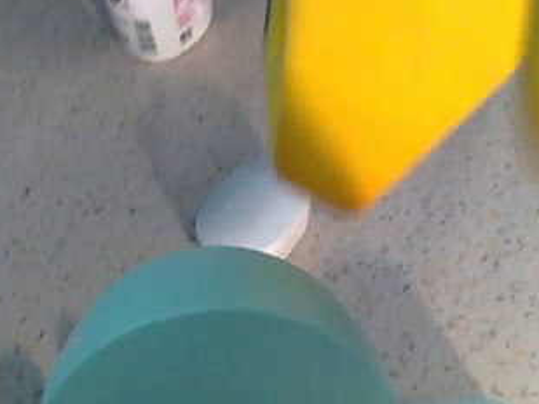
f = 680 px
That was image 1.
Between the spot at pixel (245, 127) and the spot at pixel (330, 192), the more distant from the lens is the spot at pixel (245, 127).
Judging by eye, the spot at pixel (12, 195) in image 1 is 34.6 cm from the camera.
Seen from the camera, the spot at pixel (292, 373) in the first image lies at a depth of 6.4 cm.
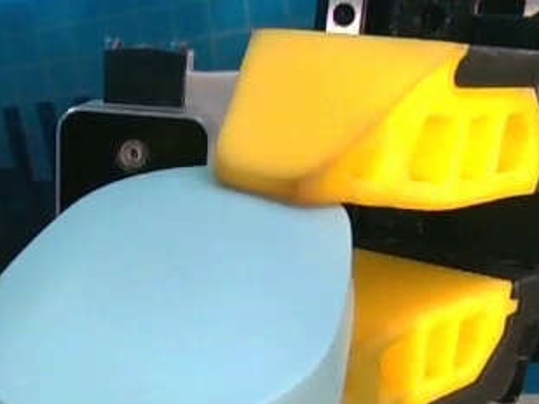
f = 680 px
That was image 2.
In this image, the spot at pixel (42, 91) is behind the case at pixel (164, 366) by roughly 64.3 cm.
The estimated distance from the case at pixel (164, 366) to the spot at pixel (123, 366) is 0.4 cm.
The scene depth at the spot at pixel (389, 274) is 13.0 cm.
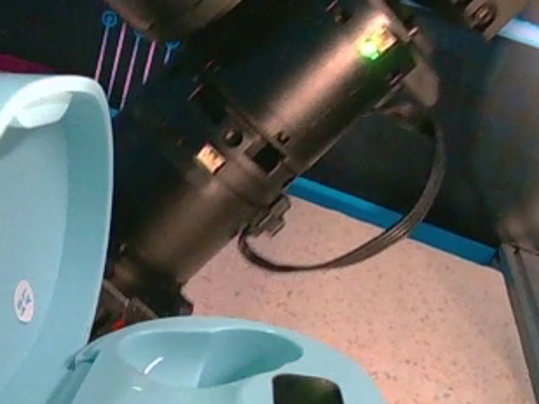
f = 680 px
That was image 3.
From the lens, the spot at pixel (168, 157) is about 19.8 cm away.
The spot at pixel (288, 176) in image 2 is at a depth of 9.3 cm.
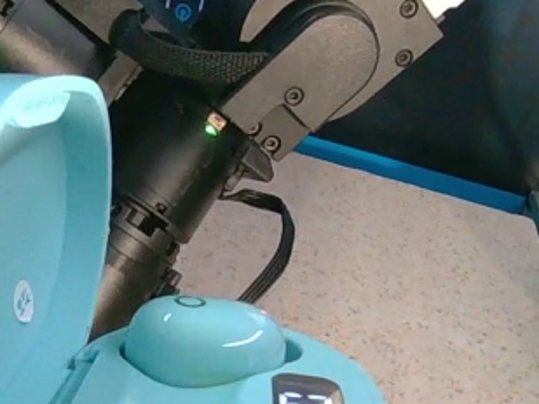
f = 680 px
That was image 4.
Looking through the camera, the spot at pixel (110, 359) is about 8.2 cm away.
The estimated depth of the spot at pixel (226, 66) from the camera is 21.9 cm.
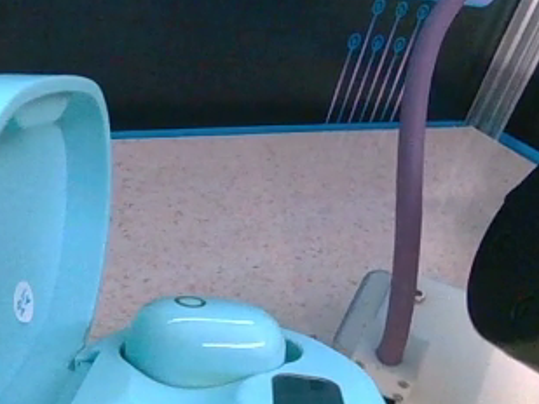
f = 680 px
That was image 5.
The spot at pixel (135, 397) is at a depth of 7.4 cm.
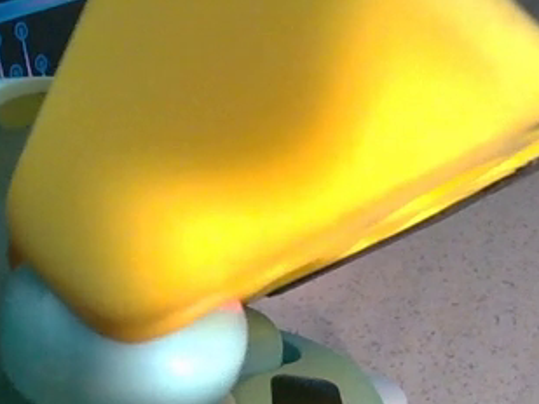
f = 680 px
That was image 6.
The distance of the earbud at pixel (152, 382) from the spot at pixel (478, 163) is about 2.7 cm.
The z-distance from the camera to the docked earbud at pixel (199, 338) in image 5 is 8.2 cm.
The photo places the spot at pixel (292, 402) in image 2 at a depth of 6.1 cm.
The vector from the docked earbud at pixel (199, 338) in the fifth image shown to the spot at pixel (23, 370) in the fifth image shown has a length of 2.1 cm.
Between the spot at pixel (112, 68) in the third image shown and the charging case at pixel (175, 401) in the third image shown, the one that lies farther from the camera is the spot at pixel (112, 68) in the third image shown.
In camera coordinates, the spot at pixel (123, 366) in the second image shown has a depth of 6.2 cm.
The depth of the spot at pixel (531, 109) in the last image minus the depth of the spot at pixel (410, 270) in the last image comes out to -44.4 cm.
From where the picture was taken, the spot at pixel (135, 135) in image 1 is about 37.4 cm away.
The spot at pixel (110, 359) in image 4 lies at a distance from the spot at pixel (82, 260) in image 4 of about 1.9 cm.
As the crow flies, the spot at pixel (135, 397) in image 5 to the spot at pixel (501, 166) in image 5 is 76.5 cm.
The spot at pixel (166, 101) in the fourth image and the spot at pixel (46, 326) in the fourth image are 17.1 cm apart.
